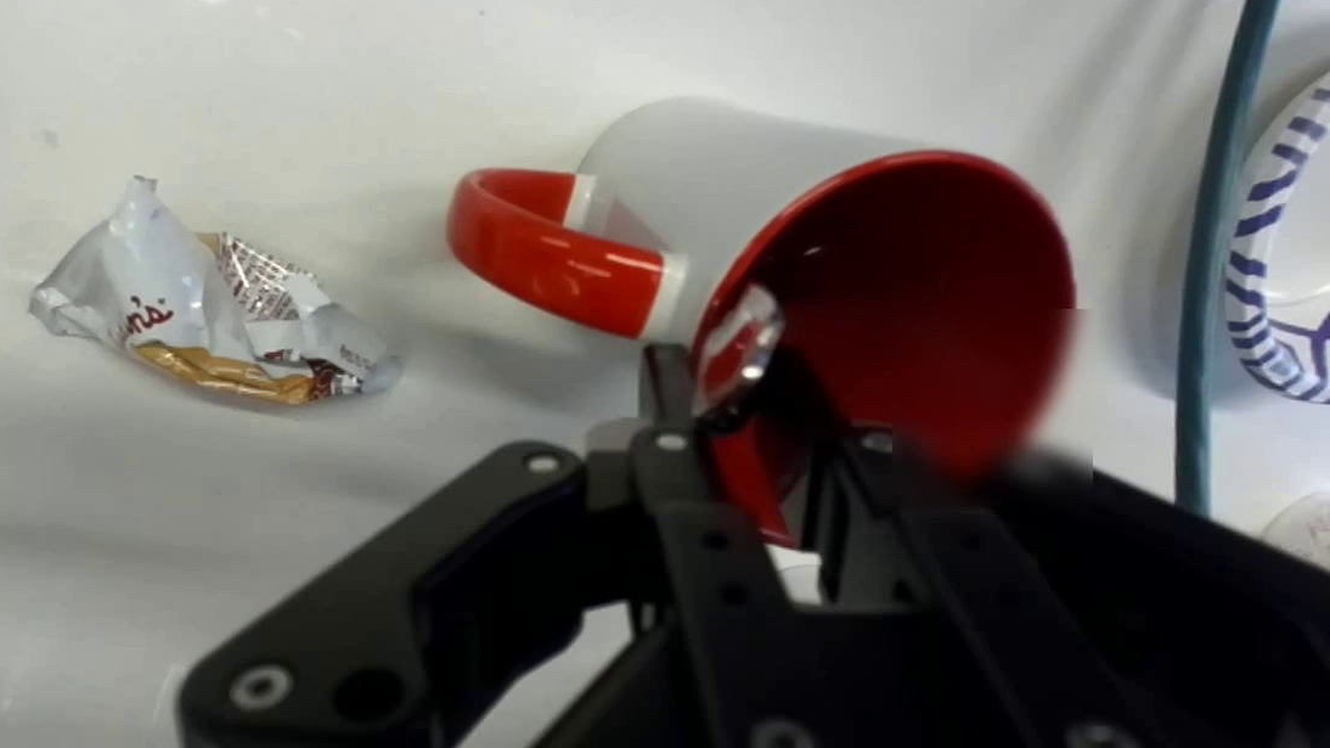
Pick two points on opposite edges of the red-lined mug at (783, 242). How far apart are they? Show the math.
True span: about 13.0 cm
Edges: (582, 164), (1063, 350)
Span in the image = sqrt((1063 - 582)^2 + (350 - 164)^2) = 516 px
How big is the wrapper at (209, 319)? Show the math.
True span: about 7.3 cm
Edges: (78, 242), (338, 395)
Span in the image = sqrt((338 - 78)^2 + (395 - 242)^2) = 302 px
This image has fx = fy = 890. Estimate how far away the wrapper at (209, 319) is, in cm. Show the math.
Depth = focal length * true span / span in the image = 890 * 7.3 / 302 = 21.5 cm
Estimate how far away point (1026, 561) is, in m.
0.095
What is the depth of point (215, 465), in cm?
27.5
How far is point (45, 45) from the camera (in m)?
0.220
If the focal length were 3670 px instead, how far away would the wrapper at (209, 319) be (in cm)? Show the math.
Depth = focal length * true span / span in the image = 3670 * 7.3 / 302 = 88.7 cm
